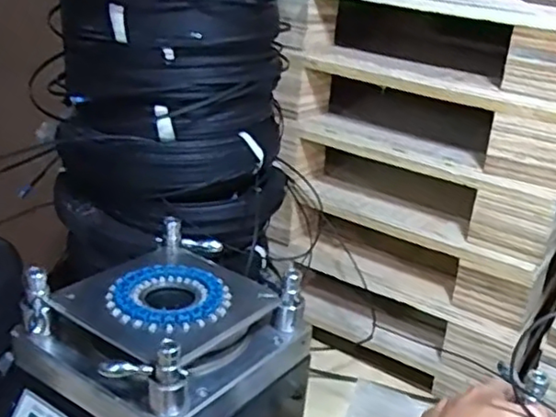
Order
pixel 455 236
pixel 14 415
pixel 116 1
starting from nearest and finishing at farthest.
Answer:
1. pixel 14 415
2. pixel 116 1
3. pixel 455 236

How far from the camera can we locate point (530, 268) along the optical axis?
935mm

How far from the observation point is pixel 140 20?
0.85 m

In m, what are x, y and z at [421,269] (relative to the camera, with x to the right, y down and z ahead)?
(0.253, 0.108, 1.090)

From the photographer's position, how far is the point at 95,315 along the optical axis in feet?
2.03

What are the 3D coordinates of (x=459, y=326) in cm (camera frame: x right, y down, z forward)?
(30.5, 19.8, 102.8)

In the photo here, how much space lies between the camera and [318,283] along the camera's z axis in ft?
4.14

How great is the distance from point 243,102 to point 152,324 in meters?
0.43

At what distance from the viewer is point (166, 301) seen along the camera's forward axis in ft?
2.20

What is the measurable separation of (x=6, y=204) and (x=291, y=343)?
2.885 ft

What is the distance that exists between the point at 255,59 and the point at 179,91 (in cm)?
12.3

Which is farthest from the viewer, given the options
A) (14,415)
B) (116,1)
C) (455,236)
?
(455,236)

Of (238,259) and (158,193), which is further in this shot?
(238,259)

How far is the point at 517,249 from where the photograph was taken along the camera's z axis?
3.095 feet

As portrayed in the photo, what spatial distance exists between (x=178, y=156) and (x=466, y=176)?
1.388 ft

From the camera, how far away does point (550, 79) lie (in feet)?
2.80

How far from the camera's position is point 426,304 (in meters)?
1.07

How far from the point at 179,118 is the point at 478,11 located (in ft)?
1.47

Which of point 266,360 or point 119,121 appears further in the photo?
point 119,121

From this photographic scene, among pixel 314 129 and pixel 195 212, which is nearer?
pixel 195 212

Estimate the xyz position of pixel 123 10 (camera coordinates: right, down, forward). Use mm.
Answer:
(-192, -249, 858)

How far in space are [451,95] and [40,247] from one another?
95.1cm

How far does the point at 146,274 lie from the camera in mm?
682
